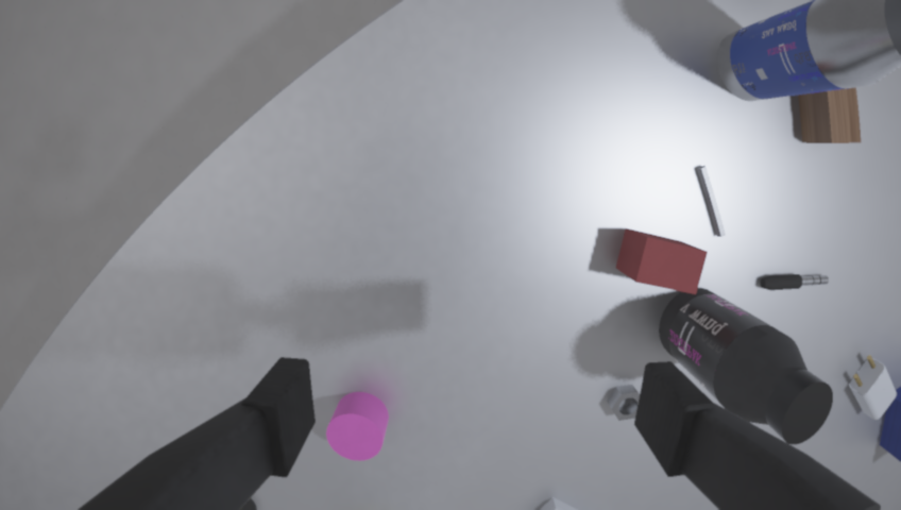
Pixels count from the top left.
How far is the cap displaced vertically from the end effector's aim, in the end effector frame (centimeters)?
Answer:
down: 7.3
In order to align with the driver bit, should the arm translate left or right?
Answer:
right
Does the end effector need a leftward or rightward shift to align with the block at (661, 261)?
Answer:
right
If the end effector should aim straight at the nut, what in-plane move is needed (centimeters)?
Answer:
right: 9.4, down: 6.5
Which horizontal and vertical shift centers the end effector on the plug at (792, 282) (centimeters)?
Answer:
right: 21.2, up: 0.4
